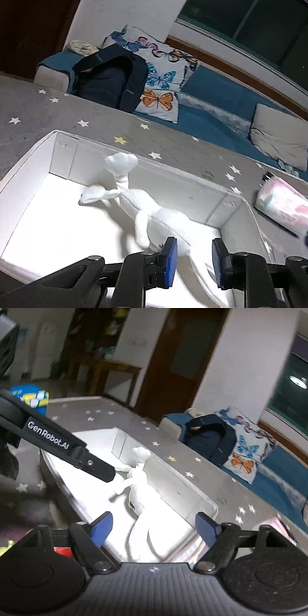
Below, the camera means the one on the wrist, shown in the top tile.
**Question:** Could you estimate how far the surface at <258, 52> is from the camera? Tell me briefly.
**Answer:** 92.8in or so.

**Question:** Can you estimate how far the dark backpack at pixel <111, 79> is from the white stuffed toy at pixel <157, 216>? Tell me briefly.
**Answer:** Approximately 43.1in.

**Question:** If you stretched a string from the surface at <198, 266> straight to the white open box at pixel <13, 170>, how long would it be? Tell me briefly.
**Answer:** ~8.4in

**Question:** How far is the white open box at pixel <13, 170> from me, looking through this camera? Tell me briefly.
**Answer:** About 8.2in.

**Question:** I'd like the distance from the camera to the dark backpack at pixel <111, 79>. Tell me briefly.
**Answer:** Depth: 48.2in.

